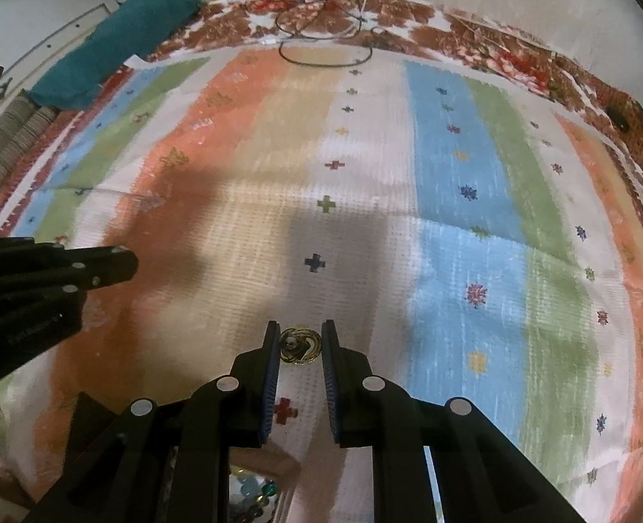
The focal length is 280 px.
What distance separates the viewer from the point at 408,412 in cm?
6.7

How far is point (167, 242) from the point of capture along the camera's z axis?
23.9cm

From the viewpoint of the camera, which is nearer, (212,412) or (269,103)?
(212,412)

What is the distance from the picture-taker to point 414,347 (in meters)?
0.192

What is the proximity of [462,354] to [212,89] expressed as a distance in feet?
1.577

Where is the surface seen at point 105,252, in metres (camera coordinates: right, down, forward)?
(-0.121, -0.005, 0.125)

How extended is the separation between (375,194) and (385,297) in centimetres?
9.9

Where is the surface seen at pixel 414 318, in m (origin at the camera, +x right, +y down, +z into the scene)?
(0.070, 0.043, 0.202)

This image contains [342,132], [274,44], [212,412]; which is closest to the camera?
[212,412]

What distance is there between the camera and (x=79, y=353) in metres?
0.174

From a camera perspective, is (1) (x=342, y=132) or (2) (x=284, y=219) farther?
(1) (x=342, y=132)

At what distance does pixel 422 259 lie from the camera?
0.729ft

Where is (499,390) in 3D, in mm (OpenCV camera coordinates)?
(142, 100, 173)

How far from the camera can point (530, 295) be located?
0.210 meters

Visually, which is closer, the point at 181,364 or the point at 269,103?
the point at 181,364

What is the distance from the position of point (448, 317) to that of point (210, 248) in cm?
20.9

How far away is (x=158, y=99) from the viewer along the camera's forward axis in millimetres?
376

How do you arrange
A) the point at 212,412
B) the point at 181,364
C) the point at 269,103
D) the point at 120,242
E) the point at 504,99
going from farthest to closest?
the point at 504,99
the point at 269,103
the point at 120,242
the point at 181,364
the point at 212,412

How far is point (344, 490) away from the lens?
142 millimetres

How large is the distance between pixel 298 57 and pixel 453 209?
1.285ft

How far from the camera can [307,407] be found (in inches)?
6.98

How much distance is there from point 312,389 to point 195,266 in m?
0.142

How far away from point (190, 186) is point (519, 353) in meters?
0.354
